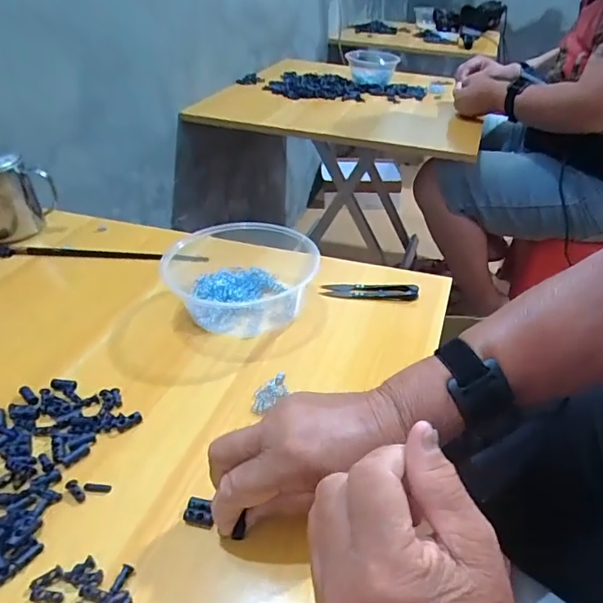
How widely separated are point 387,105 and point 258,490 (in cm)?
105.4

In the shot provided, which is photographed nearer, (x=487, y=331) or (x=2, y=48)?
(x=487, y=331)

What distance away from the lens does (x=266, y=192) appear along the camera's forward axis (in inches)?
61.84

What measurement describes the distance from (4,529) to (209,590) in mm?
131

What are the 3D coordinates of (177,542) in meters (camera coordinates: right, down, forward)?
(-0.076, 0.152, 0.310)

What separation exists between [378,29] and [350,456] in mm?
2019

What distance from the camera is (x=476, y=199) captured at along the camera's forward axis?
3.217 feet

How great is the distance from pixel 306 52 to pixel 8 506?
5.401 feet

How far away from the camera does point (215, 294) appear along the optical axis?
1.652ft

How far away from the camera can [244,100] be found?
3.637ft

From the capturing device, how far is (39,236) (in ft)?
2.090

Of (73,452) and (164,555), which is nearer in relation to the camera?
(164,555)

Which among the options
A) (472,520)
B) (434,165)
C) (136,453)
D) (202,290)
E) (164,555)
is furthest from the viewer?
(434,165)

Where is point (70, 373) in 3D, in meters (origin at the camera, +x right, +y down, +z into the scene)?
(-0.187, 0.062, 0.435)

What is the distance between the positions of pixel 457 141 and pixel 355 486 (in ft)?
3.513

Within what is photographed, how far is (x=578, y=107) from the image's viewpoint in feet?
2.736

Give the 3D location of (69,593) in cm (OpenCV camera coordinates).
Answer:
(-13.1, 16.8, 28.9)

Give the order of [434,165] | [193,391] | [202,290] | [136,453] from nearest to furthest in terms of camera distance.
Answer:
[136,453] → [193,391] → [202,290] → [434,165]

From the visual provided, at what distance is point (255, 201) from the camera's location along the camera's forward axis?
1550mm

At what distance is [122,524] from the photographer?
0.323 metres

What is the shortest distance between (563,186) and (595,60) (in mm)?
229

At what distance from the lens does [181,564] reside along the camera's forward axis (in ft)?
0.977

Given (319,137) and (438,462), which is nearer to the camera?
(438,462)
